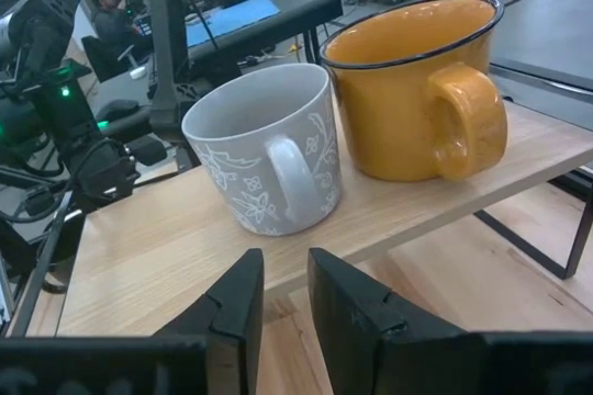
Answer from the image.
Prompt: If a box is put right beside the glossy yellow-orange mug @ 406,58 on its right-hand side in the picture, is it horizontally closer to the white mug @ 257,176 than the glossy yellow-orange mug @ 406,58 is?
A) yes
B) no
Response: B

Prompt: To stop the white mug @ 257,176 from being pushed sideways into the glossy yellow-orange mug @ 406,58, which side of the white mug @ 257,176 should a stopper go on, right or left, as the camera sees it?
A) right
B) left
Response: A

